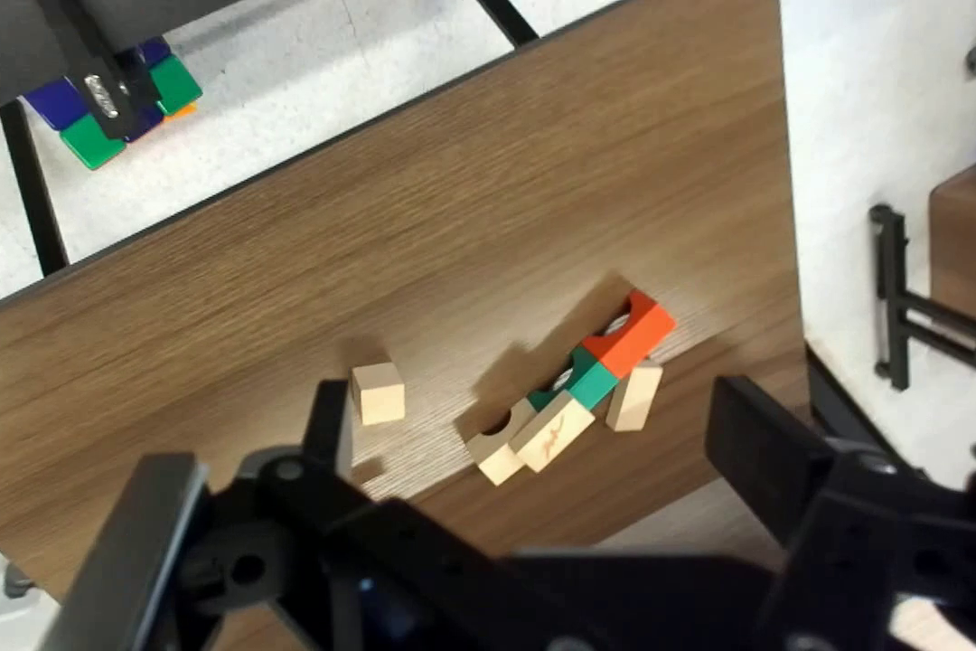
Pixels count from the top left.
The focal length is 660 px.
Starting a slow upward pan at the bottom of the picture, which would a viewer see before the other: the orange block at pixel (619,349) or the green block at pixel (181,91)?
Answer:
The orange block
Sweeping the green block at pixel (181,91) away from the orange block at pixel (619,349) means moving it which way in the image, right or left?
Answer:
Left
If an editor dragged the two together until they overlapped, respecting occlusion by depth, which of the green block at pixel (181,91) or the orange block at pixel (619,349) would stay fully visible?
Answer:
The orange block
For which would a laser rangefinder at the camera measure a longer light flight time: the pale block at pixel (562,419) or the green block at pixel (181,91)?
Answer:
The green block
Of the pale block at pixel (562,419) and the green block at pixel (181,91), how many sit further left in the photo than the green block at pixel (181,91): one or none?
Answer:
None
